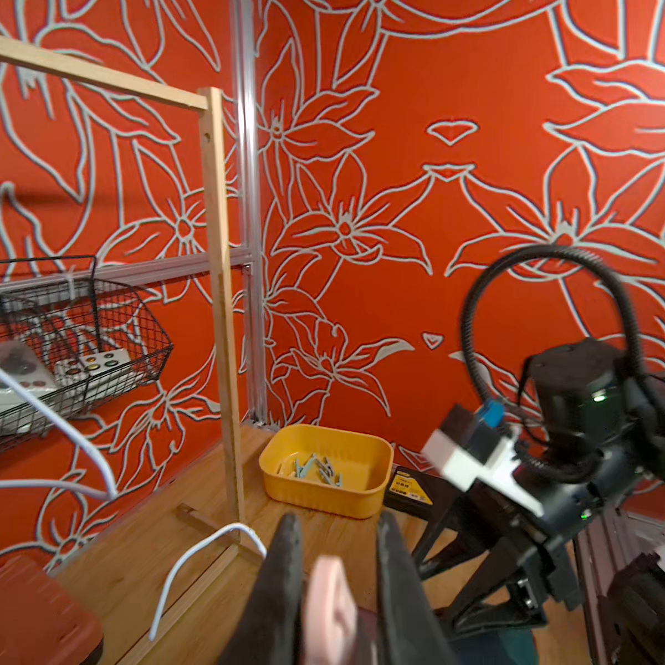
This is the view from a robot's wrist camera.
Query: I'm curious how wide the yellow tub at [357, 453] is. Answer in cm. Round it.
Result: 17cm
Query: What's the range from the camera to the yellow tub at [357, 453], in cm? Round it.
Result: 78cm
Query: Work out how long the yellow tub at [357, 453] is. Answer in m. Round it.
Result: 0.25m
